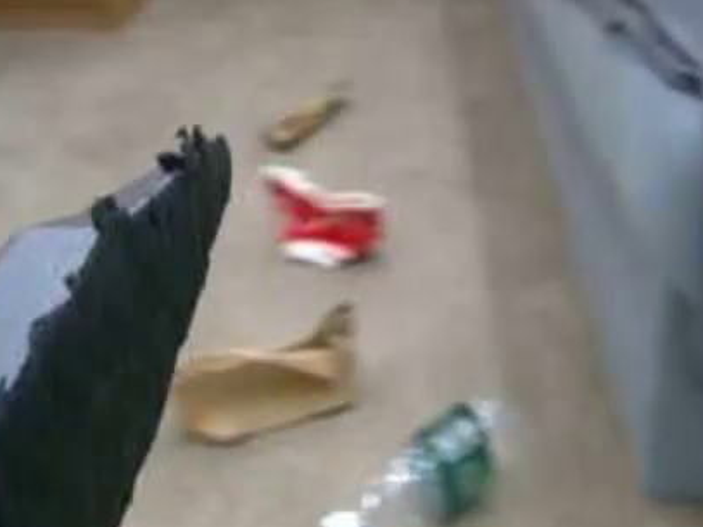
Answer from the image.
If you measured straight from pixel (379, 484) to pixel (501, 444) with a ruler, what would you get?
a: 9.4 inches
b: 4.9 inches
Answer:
b: 4.9 inches
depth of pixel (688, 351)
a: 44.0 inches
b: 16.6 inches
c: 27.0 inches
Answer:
c: 27.0 inches
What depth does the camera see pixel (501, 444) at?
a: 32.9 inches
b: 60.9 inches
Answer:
a: 32.9 inches
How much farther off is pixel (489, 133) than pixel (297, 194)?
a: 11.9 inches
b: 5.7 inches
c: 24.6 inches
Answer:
a: 11.9 inches
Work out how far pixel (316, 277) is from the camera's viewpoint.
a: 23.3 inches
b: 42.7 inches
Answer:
b: 42.7 inches
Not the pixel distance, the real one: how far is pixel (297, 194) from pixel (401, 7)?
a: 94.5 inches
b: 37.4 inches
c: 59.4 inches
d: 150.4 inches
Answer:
b: 37.4 inches
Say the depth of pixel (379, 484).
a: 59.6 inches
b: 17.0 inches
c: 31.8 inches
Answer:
c: 31.8 inches
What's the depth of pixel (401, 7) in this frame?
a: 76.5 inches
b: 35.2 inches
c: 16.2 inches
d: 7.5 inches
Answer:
a: 76.5 inches
